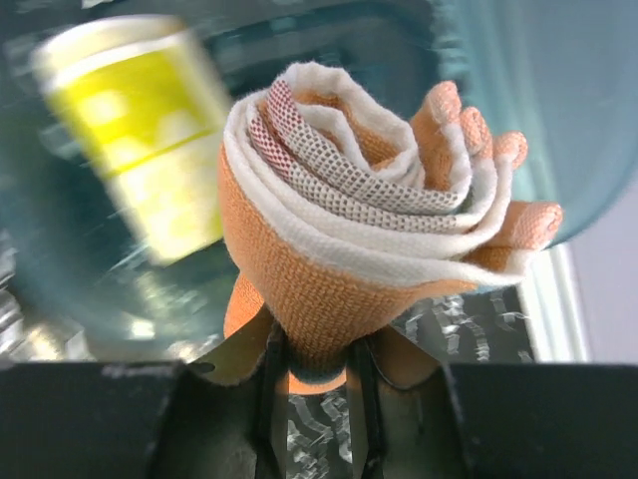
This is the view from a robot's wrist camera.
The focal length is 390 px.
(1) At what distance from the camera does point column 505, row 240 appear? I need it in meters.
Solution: 0.096 m
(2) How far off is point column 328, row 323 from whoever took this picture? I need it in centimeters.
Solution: 9.4 cm
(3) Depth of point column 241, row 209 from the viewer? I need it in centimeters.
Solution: 9.0 cm
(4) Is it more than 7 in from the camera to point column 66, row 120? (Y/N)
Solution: Y
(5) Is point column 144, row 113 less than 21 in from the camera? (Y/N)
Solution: Y
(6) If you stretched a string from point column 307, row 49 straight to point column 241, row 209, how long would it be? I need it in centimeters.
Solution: 21.3 cm
